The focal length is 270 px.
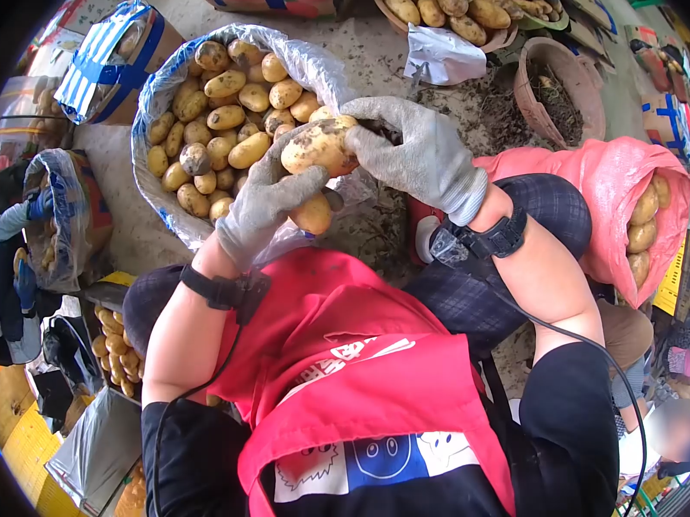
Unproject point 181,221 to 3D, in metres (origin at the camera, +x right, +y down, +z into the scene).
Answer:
(-0.310, -0.073, 0.431)

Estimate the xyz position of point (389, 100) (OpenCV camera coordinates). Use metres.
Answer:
(0.037, -0.141, 0.202)

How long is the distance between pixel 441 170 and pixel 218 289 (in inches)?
9.67

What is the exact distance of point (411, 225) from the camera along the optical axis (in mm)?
700

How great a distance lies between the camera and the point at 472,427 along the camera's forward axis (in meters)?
0.17

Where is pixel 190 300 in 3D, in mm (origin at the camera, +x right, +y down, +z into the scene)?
(-169, 43, 251)

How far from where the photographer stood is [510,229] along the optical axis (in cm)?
20.6

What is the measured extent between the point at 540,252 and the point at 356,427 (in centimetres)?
23.2

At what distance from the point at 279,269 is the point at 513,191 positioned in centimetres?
37.8

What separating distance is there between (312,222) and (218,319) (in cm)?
15.7

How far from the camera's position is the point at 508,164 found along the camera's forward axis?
0.55 meters

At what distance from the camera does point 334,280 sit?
493 millimetres

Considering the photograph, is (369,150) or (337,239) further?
(337,239)

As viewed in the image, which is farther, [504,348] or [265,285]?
[504,348]

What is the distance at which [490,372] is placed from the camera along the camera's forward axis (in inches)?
15.28

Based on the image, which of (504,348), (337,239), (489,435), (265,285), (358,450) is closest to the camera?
(489,435)

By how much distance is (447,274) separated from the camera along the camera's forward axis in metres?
0.39

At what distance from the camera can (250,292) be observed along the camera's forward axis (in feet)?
1.01

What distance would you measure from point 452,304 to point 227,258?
314mm

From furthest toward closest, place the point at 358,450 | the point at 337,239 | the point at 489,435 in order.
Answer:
the point at 337,239, the point at 358,450, the point at 489,435

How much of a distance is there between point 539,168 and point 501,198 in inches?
17.64

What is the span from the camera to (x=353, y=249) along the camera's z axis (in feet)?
2.35

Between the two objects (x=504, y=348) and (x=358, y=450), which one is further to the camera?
(x=504, y=348)
